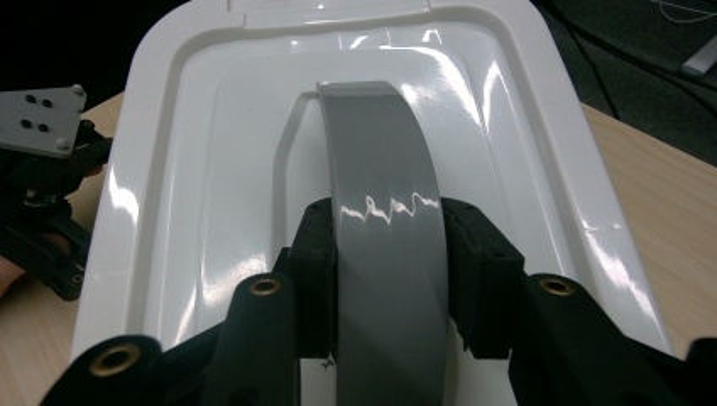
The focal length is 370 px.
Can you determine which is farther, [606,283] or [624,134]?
[624,134]

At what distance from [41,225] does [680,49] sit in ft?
6.132

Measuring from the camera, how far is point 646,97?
48.53 inches

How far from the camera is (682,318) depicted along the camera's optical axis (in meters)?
0.245

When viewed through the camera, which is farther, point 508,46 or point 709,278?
point 709,278

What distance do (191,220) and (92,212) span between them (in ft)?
0.833

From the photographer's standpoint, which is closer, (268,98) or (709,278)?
(268,98)

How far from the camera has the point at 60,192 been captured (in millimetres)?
232

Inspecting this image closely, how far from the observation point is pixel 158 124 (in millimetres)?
142

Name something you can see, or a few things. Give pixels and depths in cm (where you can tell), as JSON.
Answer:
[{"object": "lid", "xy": [212, 170], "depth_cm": 13.5}, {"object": "grey handle", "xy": [381, 170]}]

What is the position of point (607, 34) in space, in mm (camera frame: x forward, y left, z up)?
(1414, -970, 652)

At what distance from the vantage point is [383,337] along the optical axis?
0.073 m

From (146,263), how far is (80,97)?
0.163 meters

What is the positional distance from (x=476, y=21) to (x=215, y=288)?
14.8cm

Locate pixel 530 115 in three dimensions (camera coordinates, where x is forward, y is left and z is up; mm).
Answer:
(126, -59, 30)

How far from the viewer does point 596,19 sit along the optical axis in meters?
1.472

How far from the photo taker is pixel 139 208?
12.0 centimetres

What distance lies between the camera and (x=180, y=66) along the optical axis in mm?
162
